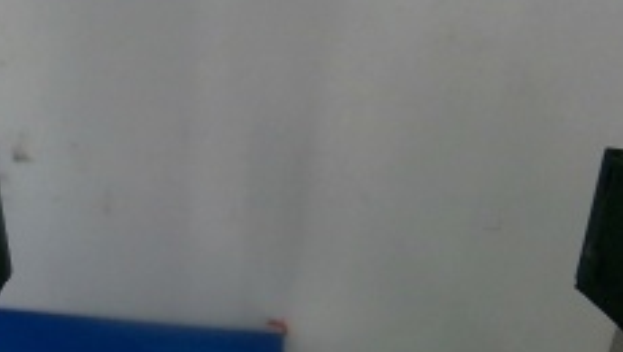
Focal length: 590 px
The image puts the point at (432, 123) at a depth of two hundred thirty-two millimetres.
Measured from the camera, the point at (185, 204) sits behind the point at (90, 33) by thirty-two millimetres.
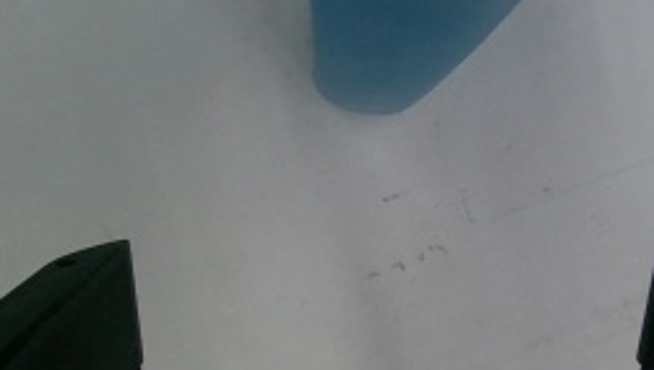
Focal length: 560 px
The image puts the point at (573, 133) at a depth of two hundred twenty-two millimetres.
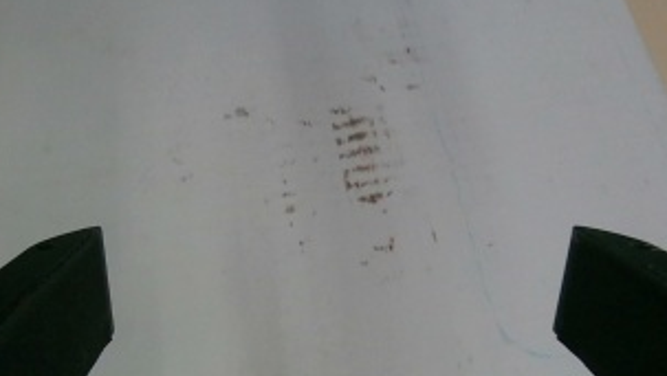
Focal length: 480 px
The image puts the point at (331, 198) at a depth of three hundred twelve millimetres.
